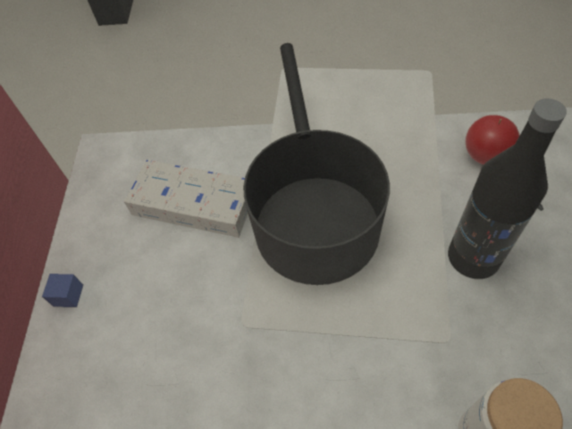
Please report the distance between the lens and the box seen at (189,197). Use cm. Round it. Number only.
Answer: 79
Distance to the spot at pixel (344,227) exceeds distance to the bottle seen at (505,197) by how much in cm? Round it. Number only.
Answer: 21
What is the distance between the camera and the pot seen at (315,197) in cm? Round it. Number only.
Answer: 81
